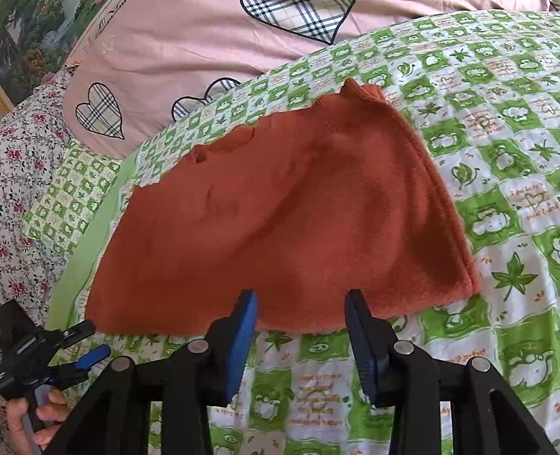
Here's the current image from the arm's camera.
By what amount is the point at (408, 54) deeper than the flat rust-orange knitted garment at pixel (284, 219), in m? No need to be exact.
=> 0.05 m
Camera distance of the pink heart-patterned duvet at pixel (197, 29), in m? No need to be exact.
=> 0.40 m
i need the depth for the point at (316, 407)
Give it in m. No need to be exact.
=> 0.13 m
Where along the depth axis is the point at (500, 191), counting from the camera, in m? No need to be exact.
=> 0.14 m
